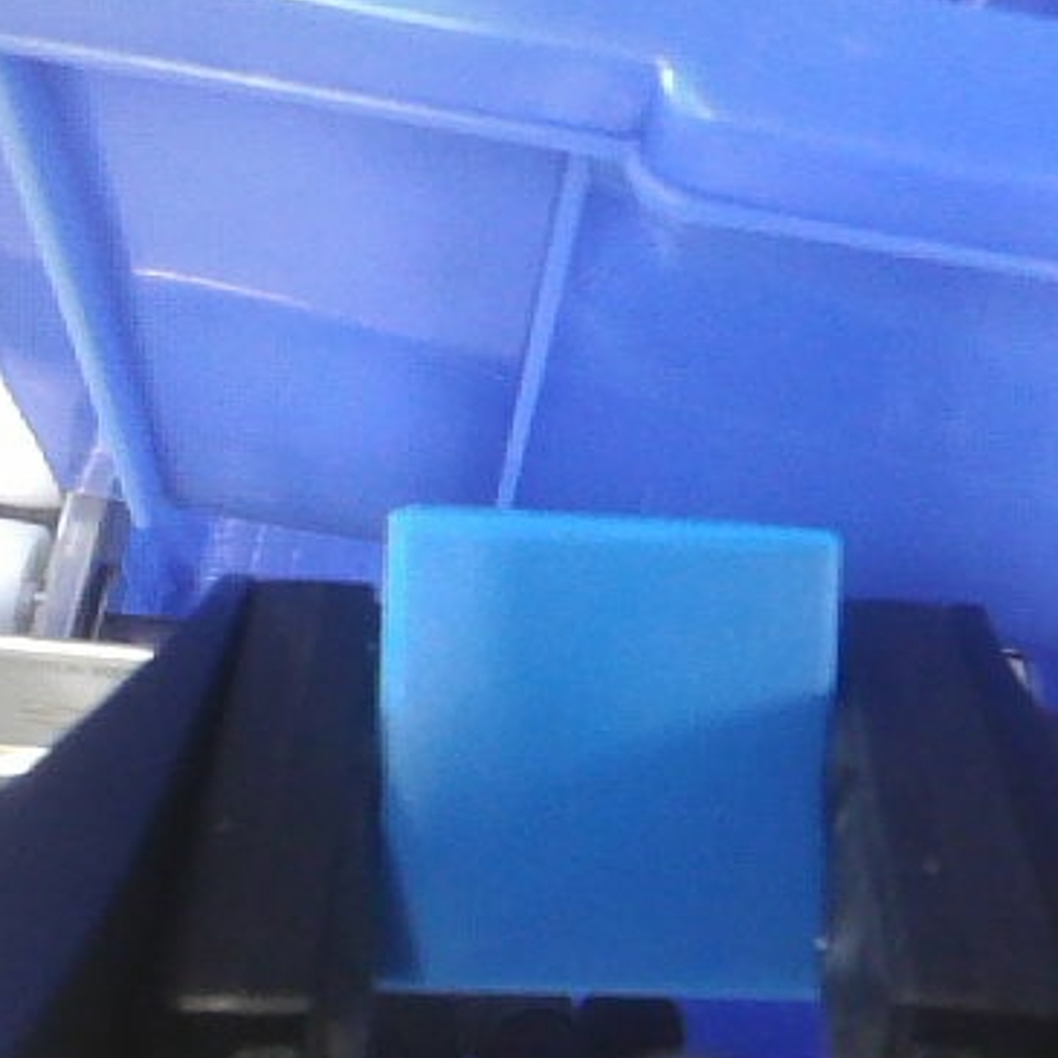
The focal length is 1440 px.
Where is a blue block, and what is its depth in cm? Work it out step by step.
Pixel: (610, 685)
Edge pixels: (593, 989), (615, 519)
Span in pixels = sqrt((615 - 593)^2 + (989 - 519)^2) = 471 px
Real span: about 3.4 cm
Depth = focal length * real span / span in pixels = 1440 * 3.4 / 471 = 10.4 cm
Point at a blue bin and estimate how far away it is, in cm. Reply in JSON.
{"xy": [978, 169], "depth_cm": 14.1}
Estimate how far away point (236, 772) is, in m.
0.093
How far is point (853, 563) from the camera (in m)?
0.267
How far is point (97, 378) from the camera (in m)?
0.232
